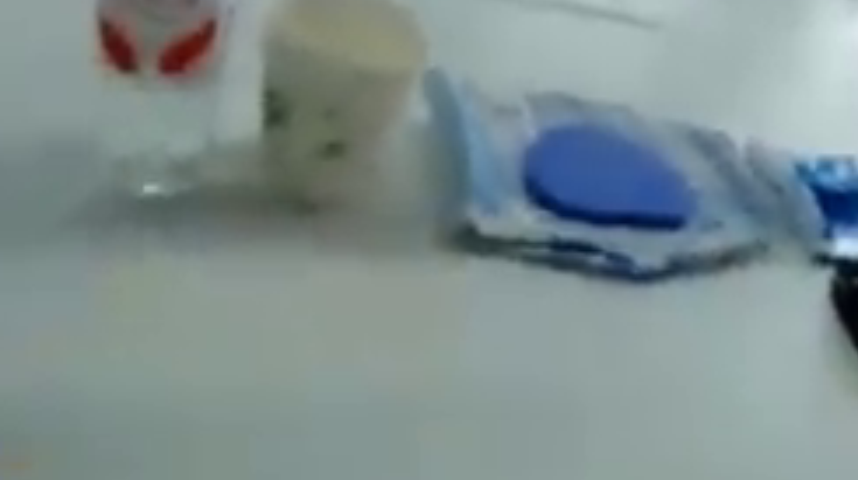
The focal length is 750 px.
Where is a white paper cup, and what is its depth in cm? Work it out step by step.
Location: (348, 50)
Opposite edges: (264, 62), (394, 124)
Apparent size = √((394 - 264)² + (124 - 62)²) = 144 px
Physical size ≈ 5.9 cm
Distance from the camera = focal length × physical size / apparent size = 750 × 5.9 / 144 = 30.7 cm
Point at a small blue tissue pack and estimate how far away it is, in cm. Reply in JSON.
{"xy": [572, 183], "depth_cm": 37.8}
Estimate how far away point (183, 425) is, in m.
0.241
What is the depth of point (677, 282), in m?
0.361
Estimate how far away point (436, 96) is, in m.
0.391
